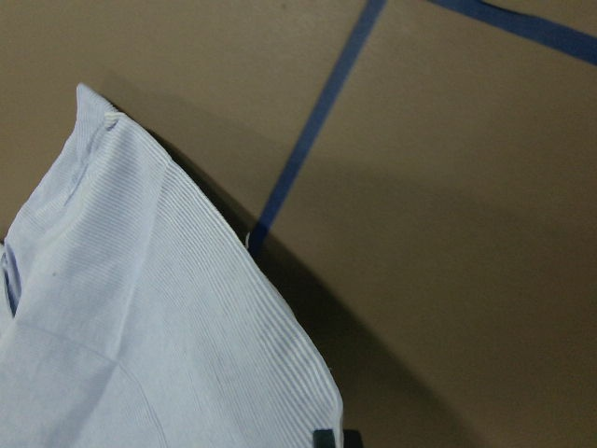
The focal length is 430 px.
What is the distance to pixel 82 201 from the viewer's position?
1.073 ft

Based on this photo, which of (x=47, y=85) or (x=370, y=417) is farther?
(x=47, y=85)

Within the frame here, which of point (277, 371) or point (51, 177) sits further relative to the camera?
point (51, 177)

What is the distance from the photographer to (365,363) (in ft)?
0.760

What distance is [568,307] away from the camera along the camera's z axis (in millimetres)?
185

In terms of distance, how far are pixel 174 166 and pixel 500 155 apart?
0.192 metres

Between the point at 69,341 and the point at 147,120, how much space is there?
184 millimetres

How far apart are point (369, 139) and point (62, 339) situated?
0.942 ft

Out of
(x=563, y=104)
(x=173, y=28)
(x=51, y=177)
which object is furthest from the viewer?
(x=51, y=177)

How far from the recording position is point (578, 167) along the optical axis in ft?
0.594

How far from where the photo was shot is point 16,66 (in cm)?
37.7

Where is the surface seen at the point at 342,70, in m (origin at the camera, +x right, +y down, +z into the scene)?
(0.023, -0.081, 0.230)

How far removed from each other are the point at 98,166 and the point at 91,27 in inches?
4.23

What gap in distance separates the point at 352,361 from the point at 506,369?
0.076m

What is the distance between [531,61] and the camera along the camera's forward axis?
0.614ft

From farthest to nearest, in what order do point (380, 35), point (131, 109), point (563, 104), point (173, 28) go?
point (131, 109)
point (173, 28)
point (380, 35)
point (563, 104)

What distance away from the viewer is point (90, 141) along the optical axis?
1.060 feet

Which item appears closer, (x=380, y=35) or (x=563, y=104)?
(x=563, y=104)

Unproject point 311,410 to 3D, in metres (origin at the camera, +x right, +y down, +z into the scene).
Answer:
(0.005, 0.082, 0.188)

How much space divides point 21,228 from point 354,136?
1.034 feet

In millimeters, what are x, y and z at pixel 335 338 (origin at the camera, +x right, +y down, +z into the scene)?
(20, 64, 239)

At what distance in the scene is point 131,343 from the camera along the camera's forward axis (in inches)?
12.08

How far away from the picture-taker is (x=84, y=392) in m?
0.332
